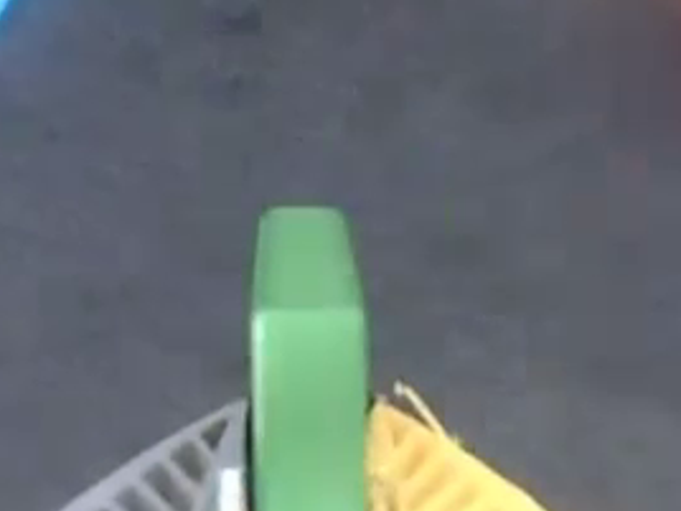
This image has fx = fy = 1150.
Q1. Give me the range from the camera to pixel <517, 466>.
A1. ~22.2 centimetres.

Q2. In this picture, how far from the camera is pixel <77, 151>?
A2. ~19.9 centimetres.

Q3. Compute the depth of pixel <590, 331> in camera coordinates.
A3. ~21.0 centimetres.

